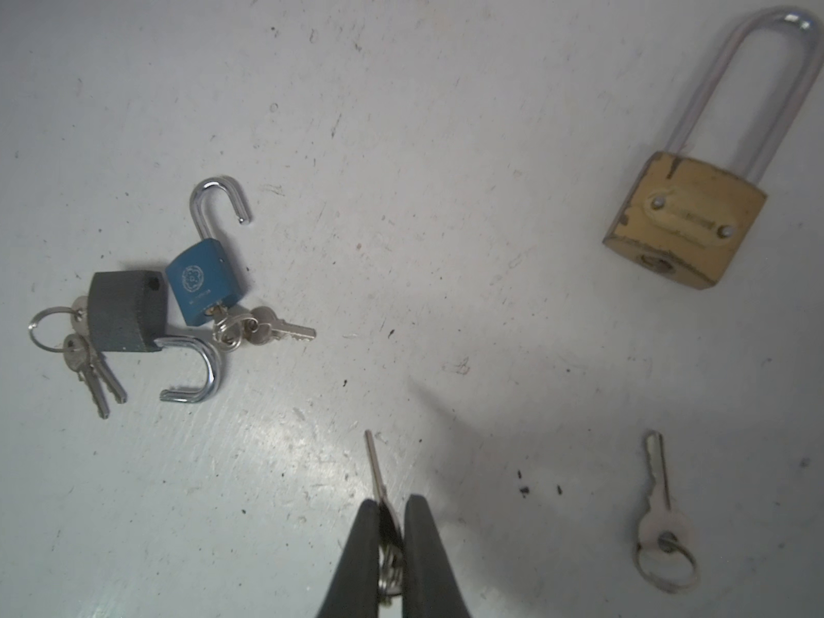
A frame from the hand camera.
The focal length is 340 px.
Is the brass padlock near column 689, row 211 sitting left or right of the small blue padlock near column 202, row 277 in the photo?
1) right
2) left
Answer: 1
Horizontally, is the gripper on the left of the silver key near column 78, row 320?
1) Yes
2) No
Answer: 2
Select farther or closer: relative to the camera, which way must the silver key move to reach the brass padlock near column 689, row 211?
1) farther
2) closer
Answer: 2
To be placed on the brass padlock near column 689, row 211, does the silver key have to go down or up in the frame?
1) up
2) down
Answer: 1
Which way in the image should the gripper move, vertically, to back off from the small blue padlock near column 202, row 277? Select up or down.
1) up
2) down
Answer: 2
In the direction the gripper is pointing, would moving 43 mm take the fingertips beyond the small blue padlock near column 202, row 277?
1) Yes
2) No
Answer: 2
